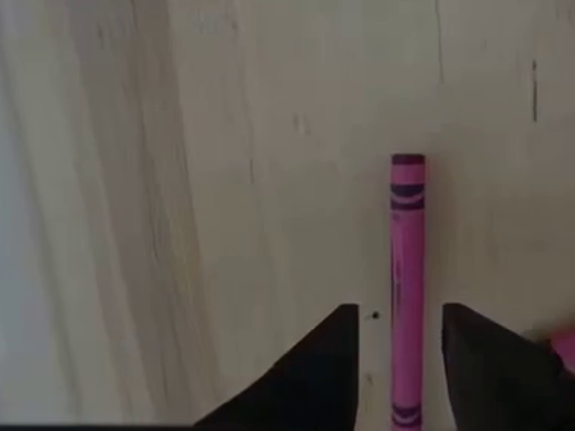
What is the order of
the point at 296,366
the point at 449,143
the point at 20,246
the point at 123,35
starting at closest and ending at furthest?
the point at 296,366 < the point at 449,143 < the point at 123,35 < the point at 20,246

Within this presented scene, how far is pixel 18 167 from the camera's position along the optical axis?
0.16 m

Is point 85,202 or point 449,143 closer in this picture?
point 449,143

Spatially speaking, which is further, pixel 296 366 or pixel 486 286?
pixel 486 286

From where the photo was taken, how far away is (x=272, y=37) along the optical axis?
12.9 centimetres

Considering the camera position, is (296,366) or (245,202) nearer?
(296,366)

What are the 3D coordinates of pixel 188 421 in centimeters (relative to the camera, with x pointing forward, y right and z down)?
(15.6, -3.0, 6.4)

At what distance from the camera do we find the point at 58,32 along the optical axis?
0.479ft

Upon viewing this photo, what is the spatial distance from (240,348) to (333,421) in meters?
0.09

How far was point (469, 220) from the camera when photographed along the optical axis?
122 millimetres

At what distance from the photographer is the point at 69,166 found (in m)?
0.15

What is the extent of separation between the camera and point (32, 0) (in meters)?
0.15

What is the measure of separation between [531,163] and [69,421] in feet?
0.53

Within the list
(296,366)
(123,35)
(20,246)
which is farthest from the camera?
(20,246)

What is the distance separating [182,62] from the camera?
0.14 metres

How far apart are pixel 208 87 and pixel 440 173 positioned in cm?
6.5

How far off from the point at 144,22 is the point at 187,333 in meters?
0.09

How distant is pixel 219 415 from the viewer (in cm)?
6.1

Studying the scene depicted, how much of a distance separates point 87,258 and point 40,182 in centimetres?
2.5

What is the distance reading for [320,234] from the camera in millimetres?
134

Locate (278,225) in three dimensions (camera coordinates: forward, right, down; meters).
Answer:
(0.137, -0.002, 0.003)

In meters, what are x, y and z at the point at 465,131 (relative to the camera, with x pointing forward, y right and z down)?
(0.119, 0.044, -0.021)
